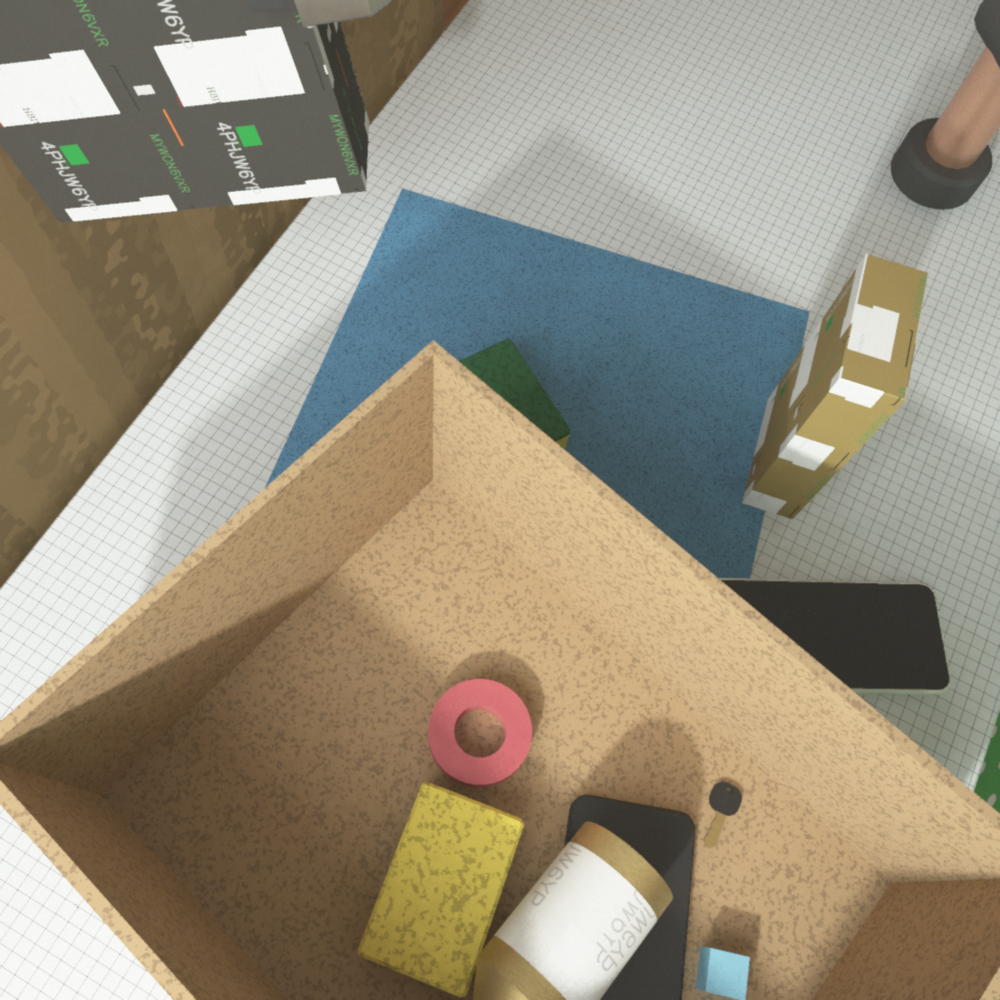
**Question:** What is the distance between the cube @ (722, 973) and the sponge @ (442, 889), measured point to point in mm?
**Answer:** 165 mm

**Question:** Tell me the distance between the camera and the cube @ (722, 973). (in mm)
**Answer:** 539 mm

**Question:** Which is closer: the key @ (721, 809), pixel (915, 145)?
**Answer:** the key @ (721, 809)

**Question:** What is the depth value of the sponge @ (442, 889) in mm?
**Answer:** 535 mm

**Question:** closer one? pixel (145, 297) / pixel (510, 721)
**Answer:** pixel (510, 721)

